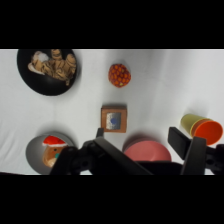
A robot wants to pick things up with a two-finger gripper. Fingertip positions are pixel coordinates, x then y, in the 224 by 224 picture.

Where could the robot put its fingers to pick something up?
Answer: [[107, 67], [130, 84]]

